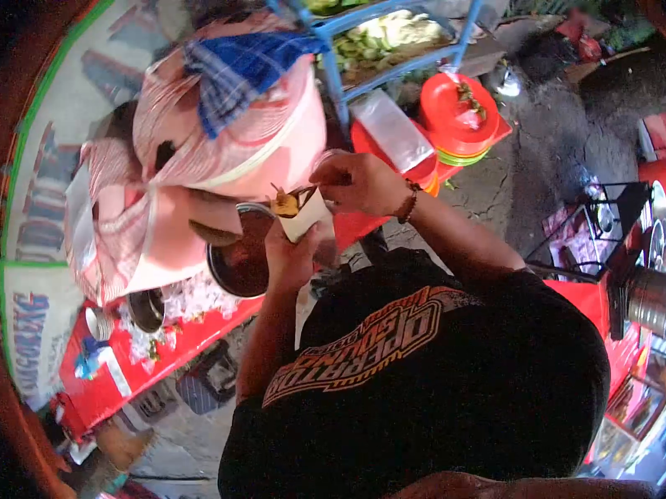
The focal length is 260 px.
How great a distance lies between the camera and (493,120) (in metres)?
0.58

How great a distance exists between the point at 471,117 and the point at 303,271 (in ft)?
1.74

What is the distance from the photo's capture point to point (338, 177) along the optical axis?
34.4cm

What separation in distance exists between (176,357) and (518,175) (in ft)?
6.87

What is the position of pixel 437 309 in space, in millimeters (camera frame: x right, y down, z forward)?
(105, 61, 237)

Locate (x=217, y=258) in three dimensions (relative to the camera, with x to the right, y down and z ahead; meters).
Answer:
(-0.317, 0.025, 0.648)

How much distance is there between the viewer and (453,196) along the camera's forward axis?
1.31m

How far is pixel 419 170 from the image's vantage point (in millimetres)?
538

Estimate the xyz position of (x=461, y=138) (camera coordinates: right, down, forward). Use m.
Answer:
(0.347, -0.304, 0.584)

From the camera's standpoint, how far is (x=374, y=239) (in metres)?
1.41

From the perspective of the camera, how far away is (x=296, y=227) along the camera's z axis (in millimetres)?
353

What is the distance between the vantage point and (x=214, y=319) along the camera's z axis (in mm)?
850

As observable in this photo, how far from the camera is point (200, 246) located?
0.58m

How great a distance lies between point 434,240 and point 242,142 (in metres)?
0.30

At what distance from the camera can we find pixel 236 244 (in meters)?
0.66

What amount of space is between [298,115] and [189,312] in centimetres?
66.7
